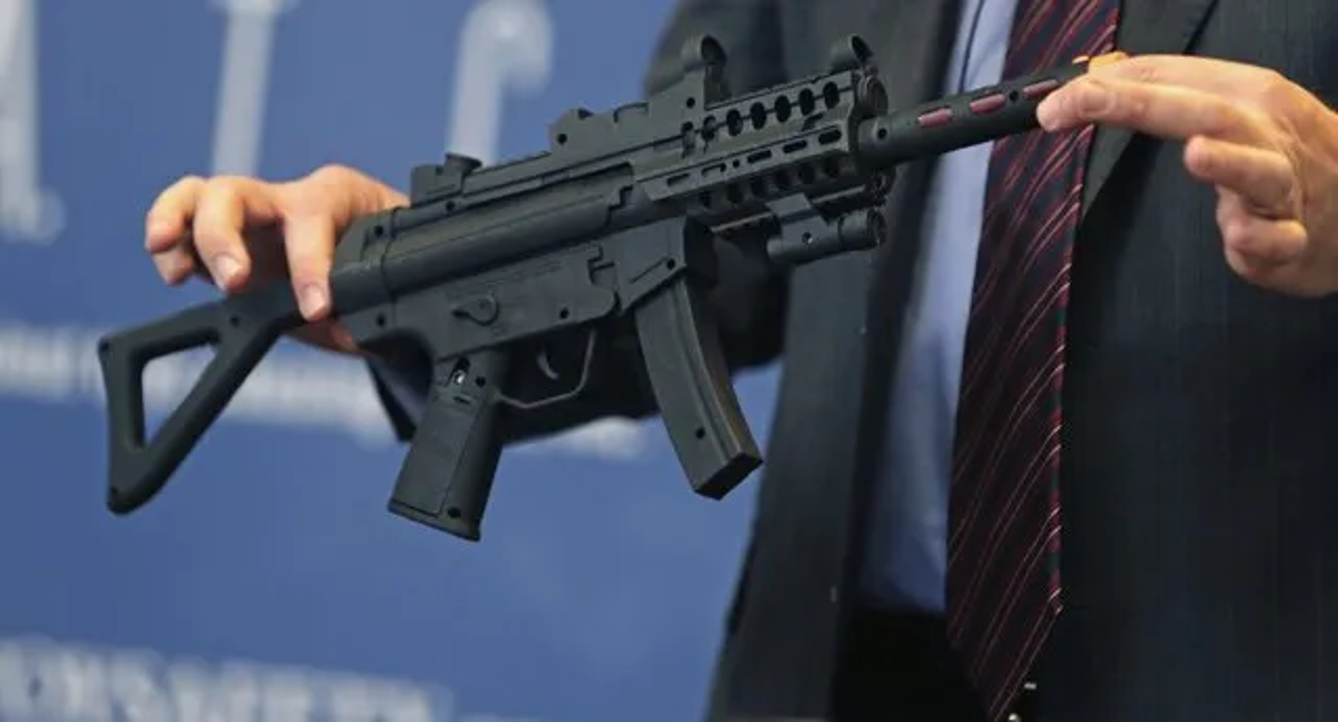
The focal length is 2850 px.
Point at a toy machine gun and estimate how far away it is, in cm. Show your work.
Position in the image: (576, 262)
Opposite edges: (116, 446), (1087, 61)
Size in the image = sqrt((1087 - 116)**2 + (446 - 61)**2) = 1045 px
Physical size ~ 51.6 cm
Depth = focal length * physical size / size in the image = 2850 * 51.6 / 1045 = 140.7 cm
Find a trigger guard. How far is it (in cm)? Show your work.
Position in the image: (564, 394)
Opposite edges: (511, 407), (597, 340)
Size in the image = sqrt((597 - 511)**2 + (407 - 340)**2) = 109 px
Physical size ~ 5.4 cm
Depth = focal length * physical size / size in the image = 2850 * 5.4 / 109 = 141.2 cm
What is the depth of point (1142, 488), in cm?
133.6
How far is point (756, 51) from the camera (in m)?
1.63
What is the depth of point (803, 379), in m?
1.50
